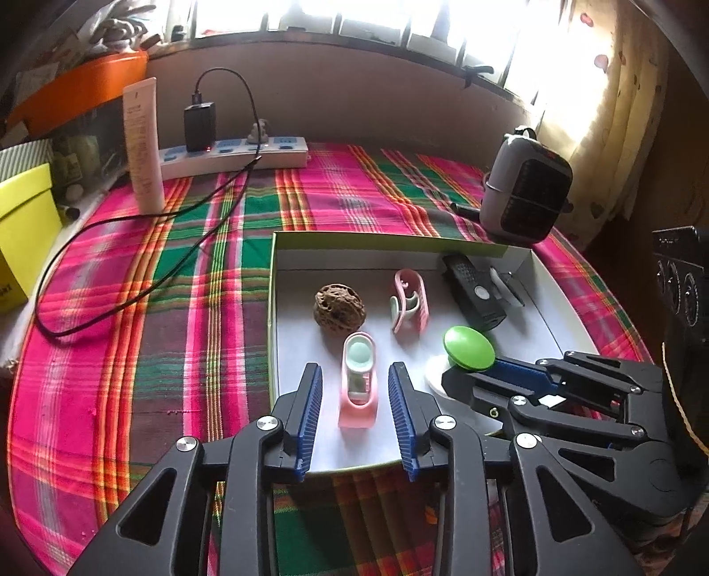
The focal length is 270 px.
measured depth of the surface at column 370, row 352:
14 cm.
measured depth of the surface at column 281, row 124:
44 cm.
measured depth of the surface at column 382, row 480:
12 cm.
